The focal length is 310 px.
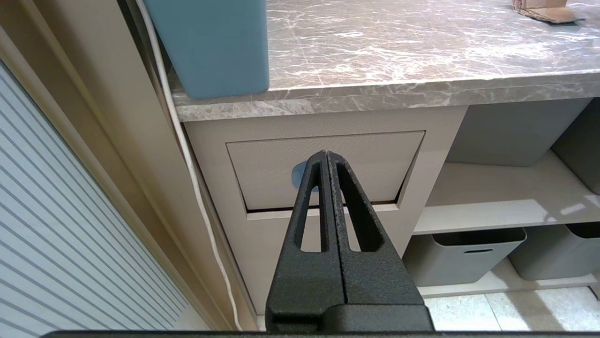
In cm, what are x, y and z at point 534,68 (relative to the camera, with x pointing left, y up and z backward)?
(-28.7, 12.7, -37.2)

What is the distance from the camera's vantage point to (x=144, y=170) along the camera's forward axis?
1.366 feet

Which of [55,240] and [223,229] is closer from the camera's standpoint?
[55,240]

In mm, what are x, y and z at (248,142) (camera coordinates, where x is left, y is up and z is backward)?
(78, 45, -457)

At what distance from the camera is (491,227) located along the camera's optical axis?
71.7 cm

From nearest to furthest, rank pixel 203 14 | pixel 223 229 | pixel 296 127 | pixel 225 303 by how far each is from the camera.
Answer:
pixel 203 14 → pixel 296 127 → pixel 223 229 → pixel 225 303

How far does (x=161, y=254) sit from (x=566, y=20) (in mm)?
728

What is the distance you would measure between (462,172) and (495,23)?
44.1cm

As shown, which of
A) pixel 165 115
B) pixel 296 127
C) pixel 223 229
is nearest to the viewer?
pixel 165 115

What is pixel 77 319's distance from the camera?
0.36 metres

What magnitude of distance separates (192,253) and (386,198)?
400mm

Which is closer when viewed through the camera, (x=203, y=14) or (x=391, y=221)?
(x=203, y=14)

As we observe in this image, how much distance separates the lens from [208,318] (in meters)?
0.77

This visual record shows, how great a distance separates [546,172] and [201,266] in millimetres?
905

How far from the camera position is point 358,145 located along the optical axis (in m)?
0.48

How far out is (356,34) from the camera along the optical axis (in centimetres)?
45.4

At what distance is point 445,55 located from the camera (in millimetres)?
402

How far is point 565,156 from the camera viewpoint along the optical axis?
82.2 cm

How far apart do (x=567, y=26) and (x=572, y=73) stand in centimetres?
14.7

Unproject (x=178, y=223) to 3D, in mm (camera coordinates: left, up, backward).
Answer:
(207, -87, -522)

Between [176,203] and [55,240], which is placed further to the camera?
[176,203]

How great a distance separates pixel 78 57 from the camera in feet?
0.95

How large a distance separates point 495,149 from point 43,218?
2.962ft
